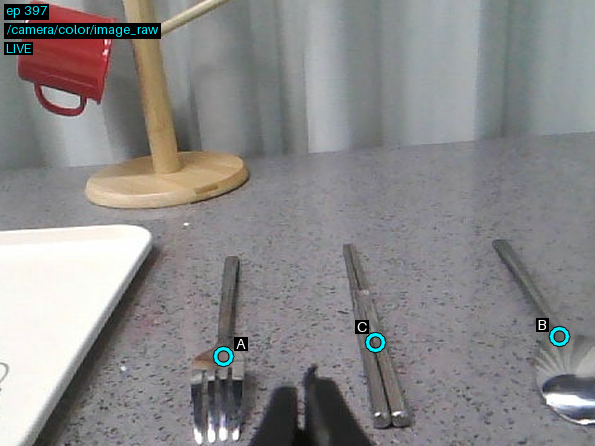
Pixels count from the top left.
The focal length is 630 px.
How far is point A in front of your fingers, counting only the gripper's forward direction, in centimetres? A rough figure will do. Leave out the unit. 16
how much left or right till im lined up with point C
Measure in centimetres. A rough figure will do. 4 right
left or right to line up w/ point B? right
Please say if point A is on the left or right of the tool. left
